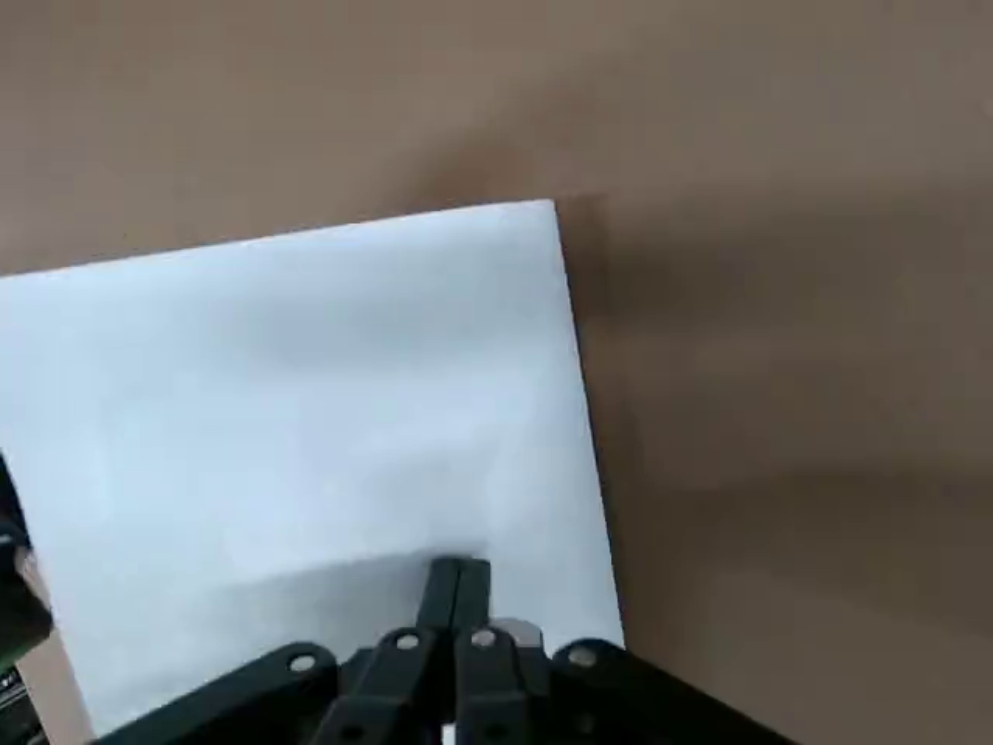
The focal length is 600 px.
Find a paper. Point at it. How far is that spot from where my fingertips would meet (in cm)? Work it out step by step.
Where the fingertips would meet: at (465, 585), depth ≈ 15.6 cm
Paper: at (253, 427), depth ≈ 14.5 cm
Forward = object depth − fingertip depth = 14.5 − 15.6 = -1.1 cm
Right of the fingertips ≈ -5.1 cm
Down from the fingertips ≈ -4.2 cm
Distance = √(forward² + right² + down²) = √((-1.1)² + (-5.1)² + (-4.2)²) = 6.7 cm
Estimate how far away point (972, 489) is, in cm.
13.4
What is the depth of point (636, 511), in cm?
18.6
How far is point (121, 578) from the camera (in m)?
0.15
